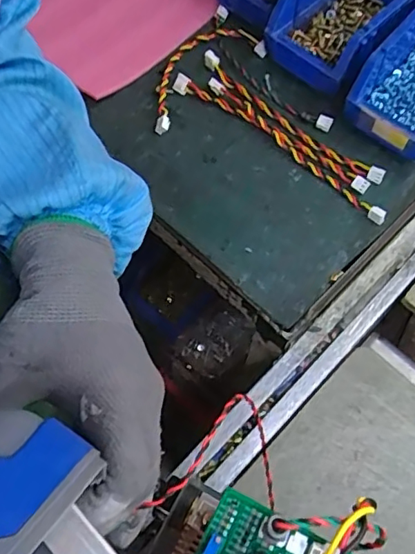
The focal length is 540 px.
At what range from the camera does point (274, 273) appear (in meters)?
0.50

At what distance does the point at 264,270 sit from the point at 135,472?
11.52 inches

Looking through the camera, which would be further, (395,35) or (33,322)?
(395,35)

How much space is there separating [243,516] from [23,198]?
0.19 m

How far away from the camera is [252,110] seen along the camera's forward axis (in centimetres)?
57.5

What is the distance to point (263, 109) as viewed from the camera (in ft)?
1.89

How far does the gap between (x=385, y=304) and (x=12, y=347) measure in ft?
1.18

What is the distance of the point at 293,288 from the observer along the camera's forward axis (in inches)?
19.42

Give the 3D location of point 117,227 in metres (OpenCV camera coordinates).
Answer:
(-0.053, -0.029, 0.324)

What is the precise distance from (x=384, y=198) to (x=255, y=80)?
0.19 metres

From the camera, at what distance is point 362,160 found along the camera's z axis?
54.8 cm

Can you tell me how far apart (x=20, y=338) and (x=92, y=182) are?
3.44 inches

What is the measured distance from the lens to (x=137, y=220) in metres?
0.33

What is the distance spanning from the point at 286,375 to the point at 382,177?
0.23 meters

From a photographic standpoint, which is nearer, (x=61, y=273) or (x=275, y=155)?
(x=61, y=273)

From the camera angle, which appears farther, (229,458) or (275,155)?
(275,155)

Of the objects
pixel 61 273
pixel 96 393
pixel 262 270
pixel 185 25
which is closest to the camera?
pixel 96 393

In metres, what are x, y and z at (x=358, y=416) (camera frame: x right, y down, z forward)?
(0.131, 0.120, 0.459)

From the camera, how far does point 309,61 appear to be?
572 mm

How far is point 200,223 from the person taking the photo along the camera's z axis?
0.52 metres

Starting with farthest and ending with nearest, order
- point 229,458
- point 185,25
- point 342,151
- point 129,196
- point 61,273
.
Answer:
point 185,25 → point 342,151 → point 229,458 → point 129,196 → point 61,273

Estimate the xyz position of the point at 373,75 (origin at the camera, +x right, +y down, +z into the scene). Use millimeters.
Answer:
(169, -205, 549)

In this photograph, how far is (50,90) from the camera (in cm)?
32.9
